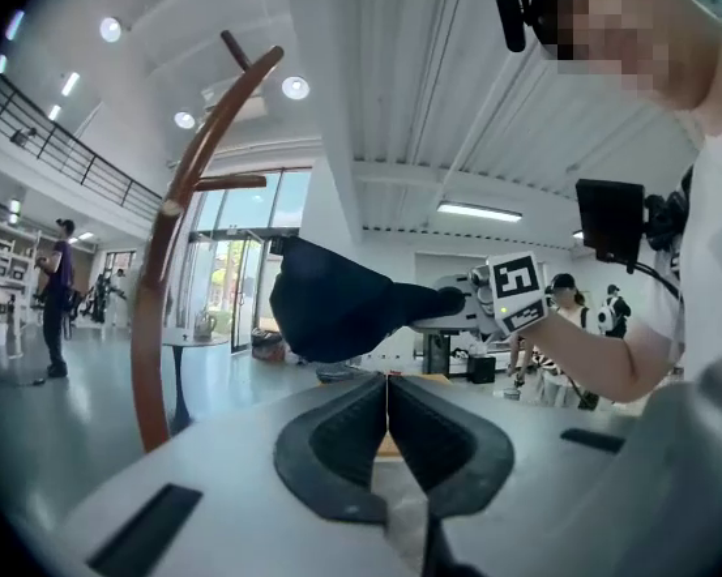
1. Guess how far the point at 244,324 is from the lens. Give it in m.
3.95 meters
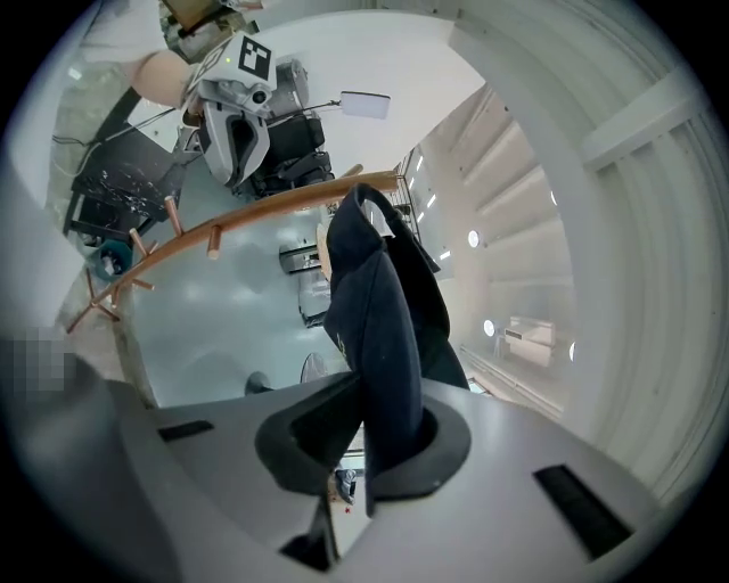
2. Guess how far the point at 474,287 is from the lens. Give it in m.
6.05 meters
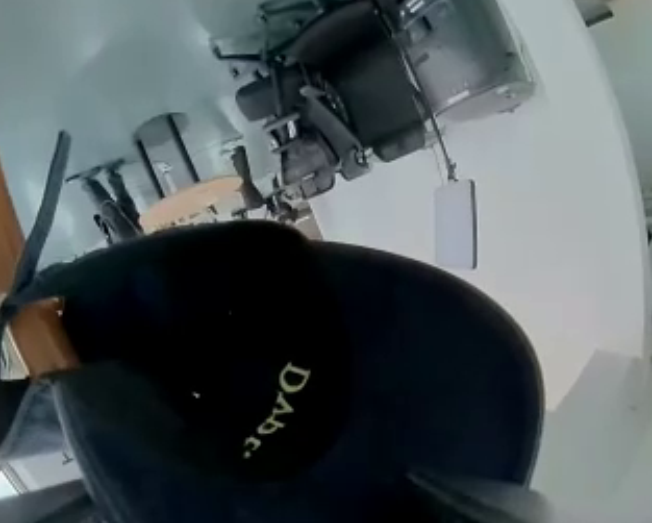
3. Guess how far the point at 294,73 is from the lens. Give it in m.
1.87 meters
